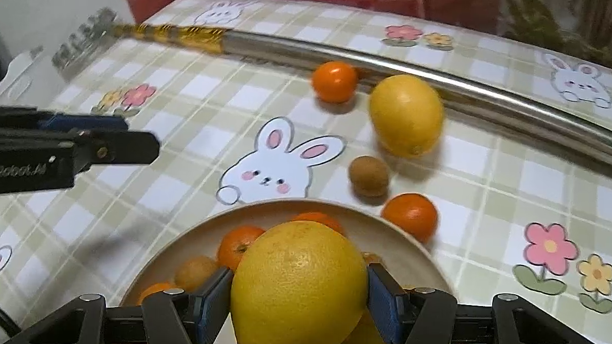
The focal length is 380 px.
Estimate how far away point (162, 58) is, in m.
0.461
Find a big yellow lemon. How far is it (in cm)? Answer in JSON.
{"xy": [298, 289], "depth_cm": 11.5}
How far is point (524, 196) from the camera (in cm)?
25.3
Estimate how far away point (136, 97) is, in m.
0.412
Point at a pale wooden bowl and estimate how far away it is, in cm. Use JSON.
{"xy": [194, 236], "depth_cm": 24.8}
